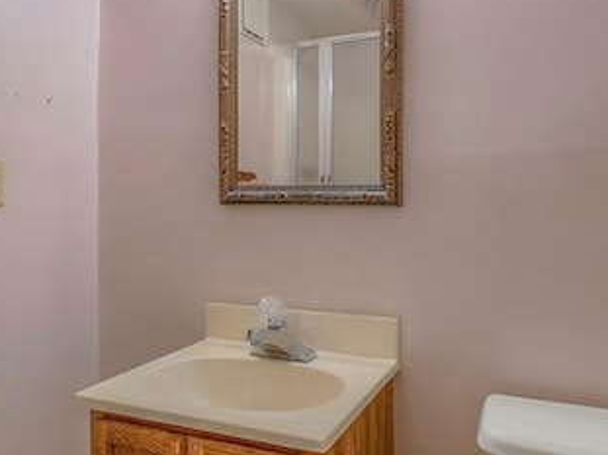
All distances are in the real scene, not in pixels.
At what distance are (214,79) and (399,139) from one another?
550 millimetres

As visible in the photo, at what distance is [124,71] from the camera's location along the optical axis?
145 cm

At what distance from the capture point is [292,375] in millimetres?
1168

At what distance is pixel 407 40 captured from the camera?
109cm

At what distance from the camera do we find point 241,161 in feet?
4.26

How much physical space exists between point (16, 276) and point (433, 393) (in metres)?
1.09

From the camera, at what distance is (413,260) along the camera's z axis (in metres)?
1.13

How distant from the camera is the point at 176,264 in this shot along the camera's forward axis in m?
1.41

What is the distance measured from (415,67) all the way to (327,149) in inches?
11.2

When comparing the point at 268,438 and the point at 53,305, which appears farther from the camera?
the point at 53,305

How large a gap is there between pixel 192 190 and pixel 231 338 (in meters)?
0.42

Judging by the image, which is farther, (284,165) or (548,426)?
(284,165)

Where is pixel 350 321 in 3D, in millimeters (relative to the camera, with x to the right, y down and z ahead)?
(119, 223, 1190)

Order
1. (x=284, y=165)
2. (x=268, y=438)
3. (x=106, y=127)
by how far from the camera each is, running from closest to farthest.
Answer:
(x=268, y=438) → (x=284, y=165) → (x=106, y=127)

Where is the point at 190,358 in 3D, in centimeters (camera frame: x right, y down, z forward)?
(-27, 31, 123)

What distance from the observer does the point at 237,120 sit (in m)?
1.29

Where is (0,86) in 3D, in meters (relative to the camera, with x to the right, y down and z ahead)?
(-0.75, -0.36, 1.25)

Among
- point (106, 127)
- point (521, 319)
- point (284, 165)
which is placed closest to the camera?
point (521, 319)

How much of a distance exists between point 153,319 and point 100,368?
0.86 feet

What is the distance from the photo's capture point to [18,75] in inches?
50.5

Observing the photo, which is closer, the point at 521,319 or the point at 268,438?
the point at 268,438

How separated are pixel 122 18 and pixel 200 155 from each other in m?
0.50

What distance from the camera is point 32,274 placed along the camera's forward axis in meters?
1.36
